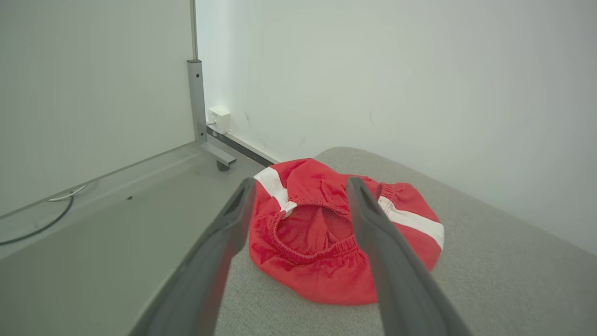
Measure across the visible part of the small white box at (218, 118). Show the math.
Physical span ≈ 11.2 cm
Opposite edges: (218, 106), (218, 132)
Span in pixels = 132 − 106 = 26 px
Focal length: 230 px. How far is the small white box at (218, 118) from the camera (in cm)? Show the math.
Depth = focal length × physical span / span in pixels = 230 × 11.2 / 26 = 99.1 cm
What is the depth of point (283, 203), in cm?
29.7
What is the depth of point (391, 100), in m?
0.603
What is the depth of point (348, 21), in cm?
58.3
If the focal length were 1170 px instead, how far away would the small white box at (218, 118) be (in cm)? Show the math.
Depth = focal length × physical span / span in pixels = 1170 × 11.2 / 26 = 504.0 cm
